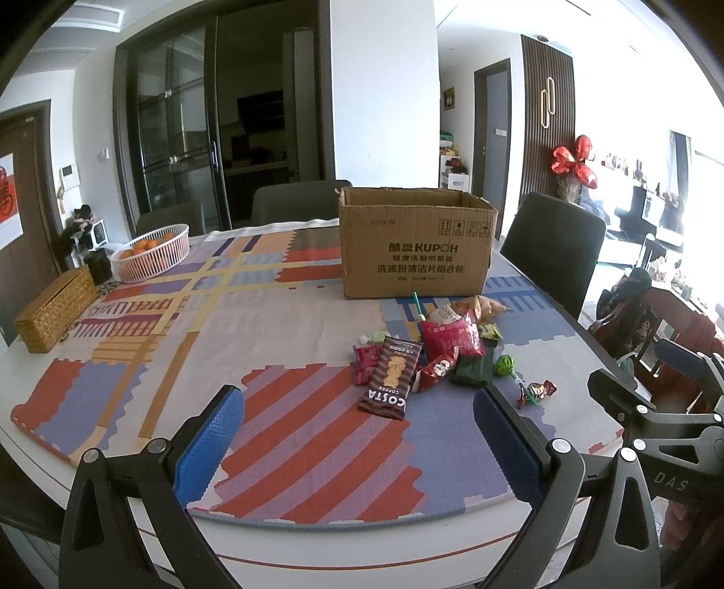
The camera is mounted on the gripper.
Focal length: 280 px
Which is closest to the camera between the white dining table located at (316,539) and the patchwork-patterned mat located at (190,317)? the white dining table
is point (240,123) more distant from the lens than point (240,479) yes
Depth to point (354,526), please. 17 centimeters
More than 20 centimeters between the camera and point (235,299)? yes
